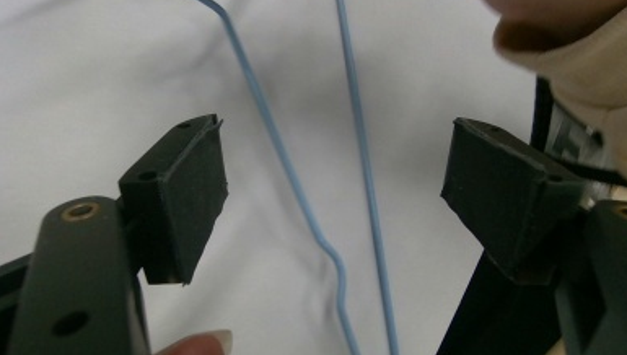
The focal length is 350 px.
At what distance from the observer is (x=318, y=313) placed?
0.19m

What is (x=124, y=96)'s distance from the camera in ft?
0.61

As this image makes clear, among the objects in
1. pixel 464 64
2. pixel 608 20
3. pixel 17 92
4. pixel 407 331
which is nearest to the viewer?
pixel 608 20

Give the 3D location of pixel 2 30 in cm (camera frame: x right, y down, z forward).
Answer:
(-15.2, -7.2, 17.2)

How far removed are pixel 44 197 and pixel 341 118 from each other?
16.5 centimetres

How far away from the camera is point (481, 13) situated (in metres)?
0.33

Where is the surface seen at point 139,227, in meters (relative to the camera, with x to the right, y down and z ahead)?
(-0.037, 0.011, 0.075)

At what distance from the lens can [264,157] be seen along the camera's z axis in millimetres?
205

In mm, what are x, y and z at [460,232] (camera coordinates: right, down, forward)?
(102, 38, 244)

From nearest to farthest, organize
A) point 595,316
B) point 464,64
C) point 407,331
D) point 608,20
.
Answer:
1. point 595,316
2. point 608,20
3. point 407,331
4. point 464,64

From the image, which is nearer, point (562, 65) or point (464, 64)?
point (562, 65)

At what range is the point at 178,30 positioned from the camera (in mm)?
207

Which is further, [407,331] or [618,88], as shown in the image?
[407,331]

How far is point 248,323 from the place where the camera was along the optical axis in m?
0.18

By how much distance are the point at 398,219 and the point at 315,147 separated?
0.232 feet

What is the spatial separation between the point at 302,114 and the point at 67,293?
180 millimetres

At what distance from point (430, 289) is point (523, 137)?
166 mm

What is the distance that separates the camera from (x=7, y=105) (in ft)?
0.54

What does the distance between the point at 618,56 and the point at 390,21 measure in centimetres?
16.4

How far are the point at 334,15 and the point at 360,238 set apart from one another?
0.16 metres

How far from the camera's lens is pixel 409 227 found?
9.02 inches

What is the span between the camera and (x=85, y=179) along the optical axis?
0.17 metres
